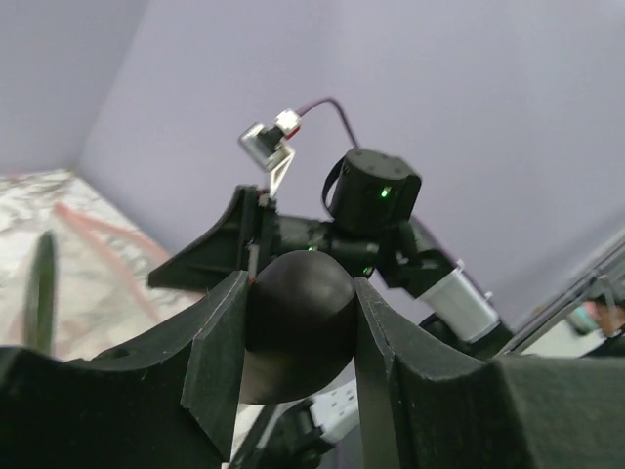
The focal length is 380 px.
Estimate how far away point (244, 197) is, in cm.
32.8
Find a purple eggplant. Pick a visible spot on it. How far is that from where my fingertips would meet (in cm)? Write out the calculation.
Where the fingertips would meet: at (298, 287), depth ≈ 14.9 cm
Purple eggplant: at (298, 322), depth ≈ 12.3 cm
Ahead = object depth - fingertip depth = 12.3 - 14.9 = -2.6 cm
Right of the fingertips ≈ 0.1 cm
Down from the fingertips ≈ 0.8 cm
Distance = sqrt(ahead^2 + right^2 + down^2) = sqrt((-2.6)^2 + 0.1^2 + 0.8^2) = 2.7 cm
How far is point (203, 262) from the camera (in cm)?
33.8
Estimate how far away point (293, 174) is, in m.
0.832
